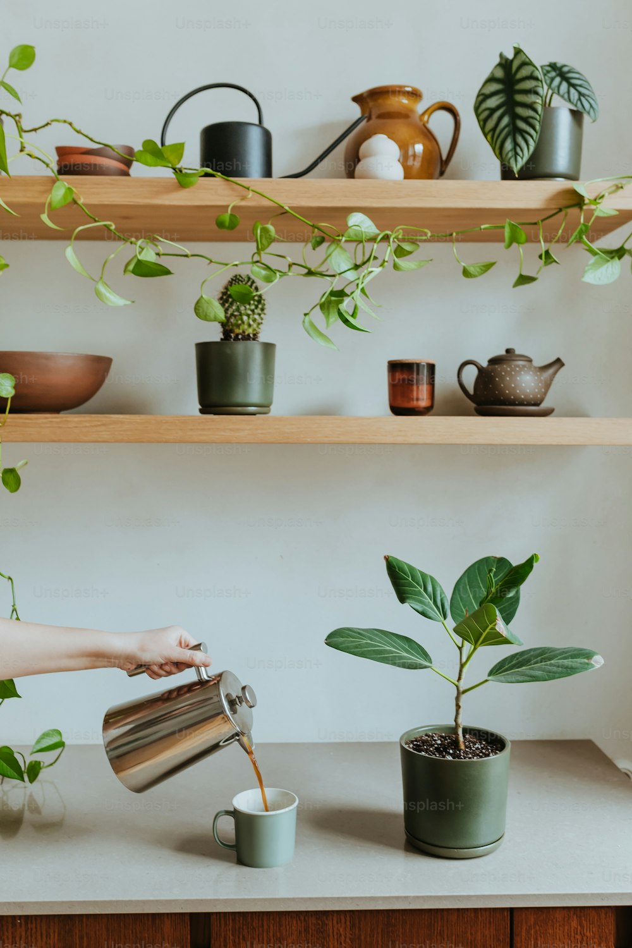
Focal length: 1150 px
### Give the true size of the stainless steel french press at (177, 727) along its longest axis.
Probably 21 centimeters.

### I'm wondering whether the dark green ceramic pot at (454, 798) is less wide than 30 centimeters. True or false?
true

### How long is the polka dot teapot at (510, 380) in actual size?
Best guess, 14 centimeters.

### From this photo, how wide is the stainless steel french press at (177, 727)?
That'd be about 14 centimeters.

